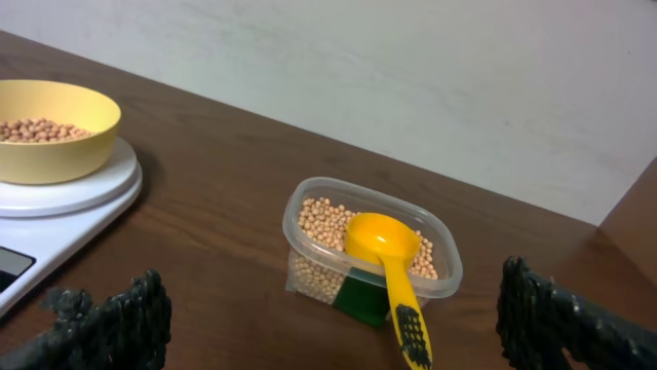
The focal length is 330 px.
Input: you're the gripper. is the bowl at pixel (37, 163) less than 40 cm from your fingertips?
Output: Yes.
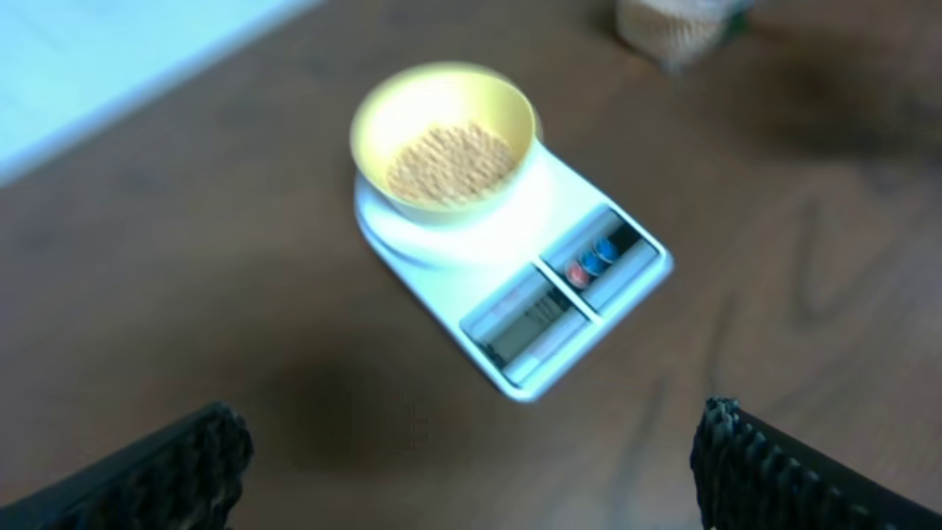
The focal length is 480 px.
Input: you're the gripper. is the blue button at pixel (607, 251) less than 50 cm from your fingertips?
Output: Yes.
